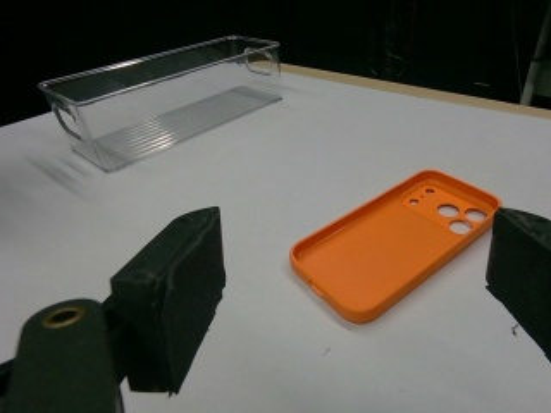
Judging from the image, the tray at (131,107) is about 0.254 m long.
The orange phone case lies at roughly 0.257 m from the camera.
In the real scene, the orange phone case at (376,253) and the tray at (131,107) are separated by 0.275 m, point to point.
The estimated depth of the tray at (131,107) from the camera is 0.360 m.
